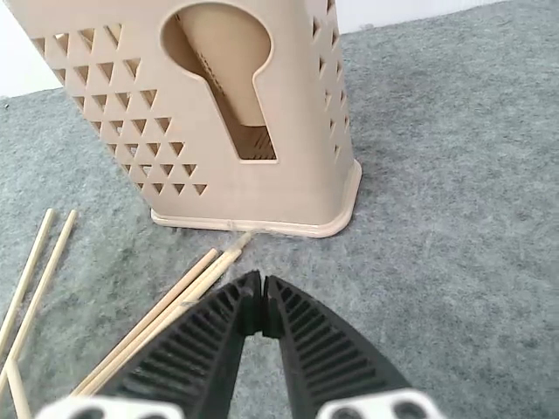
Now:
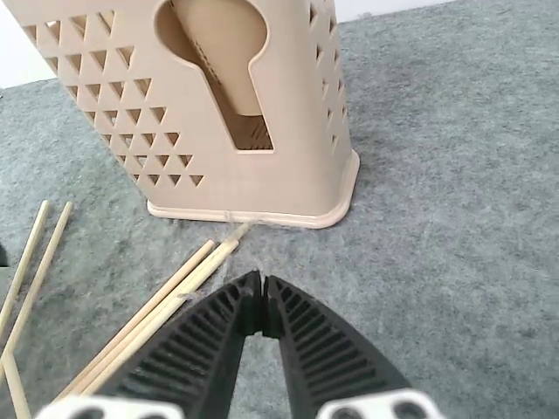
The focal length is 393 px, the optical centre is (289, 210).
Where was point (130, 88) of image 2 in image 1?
[136, 99]
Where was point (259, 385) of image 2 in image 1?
[262, 394]
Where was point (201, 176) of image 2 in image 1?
[204, 185]
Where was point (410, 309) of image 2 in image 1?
[413, 318]
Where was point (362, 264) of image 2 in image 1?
[365, 274]
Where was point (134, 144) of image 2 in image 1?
[139, 153]
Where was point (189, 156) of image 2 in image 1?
[193, 166]
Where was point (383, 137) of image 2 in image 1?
[384, 147]
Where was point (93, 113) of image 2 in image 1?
[98, 123]
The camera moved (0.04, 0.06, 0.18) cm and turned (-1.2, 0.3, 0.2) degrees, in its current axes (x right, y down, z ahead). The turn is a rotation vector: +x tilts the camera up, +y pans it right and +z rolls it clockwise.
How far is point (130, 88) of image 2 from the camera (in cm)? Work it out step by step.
Same point in image 1: (136, 99)
Lens distortion: small
With the camera's turn undone = (136, 99) rotated by (1.2, -0.3, -0.2) degrees = (132, 90)
Disparity in x = 132 - 130 = 2 px, too small to triangulate
Depth ≈ 19.4 cm
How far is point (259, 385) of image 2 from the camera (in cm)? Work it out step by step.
Same point in image 1: (262, 394)
Lens distortion: small
With the camera's turn undone = (262, 394) rotated by (1.2, -0.3, -0.2) degrees = (261, 384)
Disparity in x = 261 - 259 = 2 px, too small to triangulate
Depth ≈ 18.8 cm
